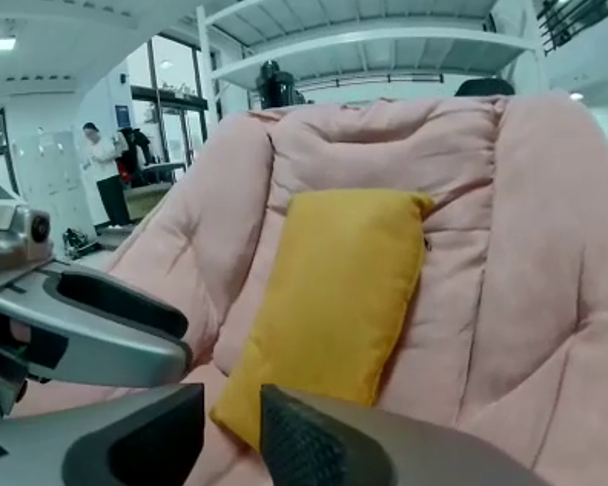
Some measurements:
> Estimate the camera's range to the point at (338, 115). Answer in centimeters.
Estimated at 36.8 centimeters.
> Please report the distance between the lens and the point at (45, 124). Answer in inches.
Roughly 77.5 inches from the viewpoint.
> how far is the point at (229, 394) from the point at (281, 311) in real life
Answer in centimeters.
Around 11.9 centimeters, point to point.
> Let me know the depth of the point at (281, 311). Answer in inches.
About 9.4 inches.
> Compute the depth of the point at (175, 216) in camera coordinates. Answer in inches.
I'd estimate 13.4 inches.
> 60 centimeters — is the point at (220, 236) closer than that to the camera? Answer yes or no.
yes
